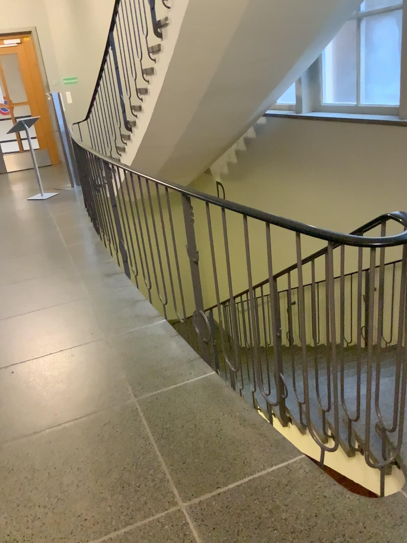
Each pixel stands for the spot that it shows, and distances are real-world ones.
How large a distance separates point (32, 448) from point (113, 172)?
6.79 feet

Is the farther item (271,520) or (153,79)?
(153,79)

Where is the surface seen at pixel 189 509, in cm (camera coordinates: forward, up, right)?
(165, -82, -5)

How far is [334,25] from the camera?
12.5 ft

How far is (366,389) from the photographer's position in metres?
1.76

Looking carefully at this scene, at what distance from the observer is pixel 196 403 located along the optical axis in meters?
2.20

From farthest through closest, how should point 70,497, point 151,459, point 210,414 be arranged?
point 210,414
point 151,459
point 70,497

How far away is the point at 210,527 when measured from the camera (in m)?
1.58

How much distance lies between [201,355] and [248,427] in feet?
2.03

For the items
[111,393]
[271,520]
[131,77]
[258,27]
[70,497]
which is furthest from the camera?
[131,77]

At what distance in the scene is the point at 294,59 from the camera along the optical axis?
13.8ft

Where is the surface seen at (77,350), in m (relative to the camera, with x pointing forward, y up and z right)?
(2.74, -0.45, -0.72)

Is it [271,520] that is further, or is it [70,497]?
[70,497]

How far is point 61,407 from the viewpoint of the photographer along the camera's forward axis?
7.44ft

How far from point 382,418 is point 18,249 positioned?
12.3ft

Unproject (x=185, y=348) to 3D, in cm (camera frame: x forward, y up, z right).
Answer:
(266, -43, -10)

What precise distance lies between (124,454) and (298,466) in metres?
0.69

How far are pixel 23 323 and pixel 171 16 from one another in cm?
248

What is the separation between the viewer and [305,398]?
189 centimetres

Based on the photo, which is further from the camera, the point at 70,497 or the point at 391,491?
the point at 70,497

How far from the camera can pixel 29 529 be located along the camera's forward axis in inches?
65.2

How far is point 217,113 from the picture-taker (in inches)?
193

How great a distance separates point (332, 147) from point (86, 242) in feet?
8.72
